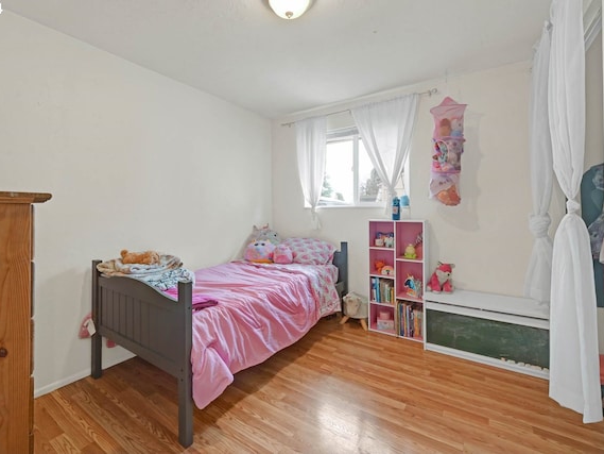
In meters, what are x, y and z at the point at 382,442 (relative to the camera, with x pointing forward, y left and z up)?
(1.50, -0.42, -1.14)

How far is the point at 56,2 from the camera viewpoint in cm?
165

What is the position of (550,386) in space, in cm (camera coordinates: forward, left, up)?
(163, -140, -90)

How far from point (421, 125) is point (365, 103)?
2.18 feet

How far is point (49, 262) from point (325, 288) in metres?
2.23

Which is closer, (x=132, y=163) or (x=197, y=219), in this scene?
(x=132, y=163)

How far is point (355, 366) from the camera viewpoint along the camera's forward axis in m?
2.25

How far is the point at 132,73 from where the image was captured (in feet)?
7.69

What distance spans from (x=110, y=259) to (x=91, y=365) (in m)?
0.80

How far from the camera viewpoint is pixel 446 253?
277 cm

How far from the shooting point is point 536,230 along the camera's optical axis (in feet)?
7.02

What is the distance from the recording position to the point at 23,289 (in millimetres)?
742

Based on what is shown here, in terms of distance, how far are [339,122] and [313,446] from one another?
3.04m

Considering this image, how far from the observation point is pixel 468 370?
2199 millimetres

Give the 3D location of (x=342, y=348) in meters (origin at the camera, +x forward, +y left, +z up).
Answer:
(2.56, -0.36, -1.09)

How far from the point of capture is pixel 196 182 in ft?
9.46

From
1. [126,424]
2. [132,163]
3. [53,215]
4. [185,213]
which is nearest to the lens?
[126,424]

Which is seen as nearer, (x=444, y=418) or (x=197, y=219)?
(x=444, y=418)

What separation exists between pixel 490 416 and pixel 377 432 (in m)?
0.71

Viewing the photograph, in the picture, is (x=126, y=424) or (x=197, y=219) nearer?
(x=126, y=424)

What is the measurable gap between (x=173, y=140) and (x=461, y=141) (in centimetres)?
262

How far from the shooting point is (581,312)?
1441 mm

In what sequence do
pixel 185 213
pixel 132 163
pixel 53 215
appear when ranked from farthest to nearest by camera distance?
pixel 185 213
pixel 132 163
pixel 53 215
